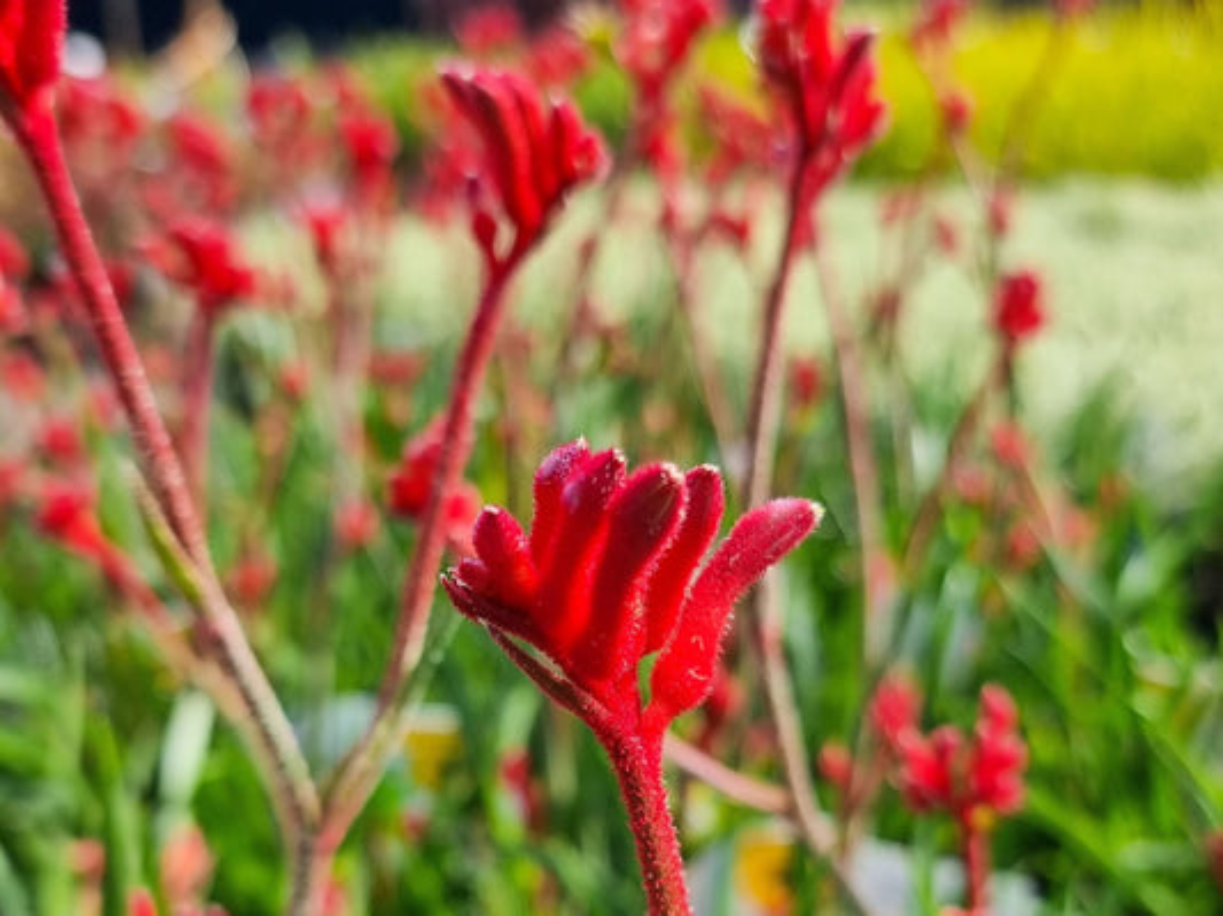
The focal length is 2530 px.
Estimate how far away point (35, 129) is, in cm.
41.1
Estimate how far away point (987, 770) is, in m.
0.567
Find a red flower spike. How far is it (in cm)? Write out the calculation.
Position in the image: (618, 611)
Edge pixels: (609, 451), (655, 910)
Size in pixels = sqrt((655 - 609)^2 + (910 - 451)^2) = 461 px
Real size: about 6.1 cm
Depth = focal length * real size / size in pixels = 2530 * 6.1 / 461 = 33.5 cm
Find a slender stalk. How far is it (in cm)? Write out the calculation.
Position in the image: (168, 490)
Edge pixels: (24, 118), (299, 834)
Size in pixels = sqrt((299 - 24)^2 + (834 - 118)^2) = 767 px
Real size: about 13.1 cm
Depth = focal length * real size / size in pixels = 2530 * 13.1 / 767 = 43.2 cm
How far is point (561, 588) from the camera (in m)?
0.335
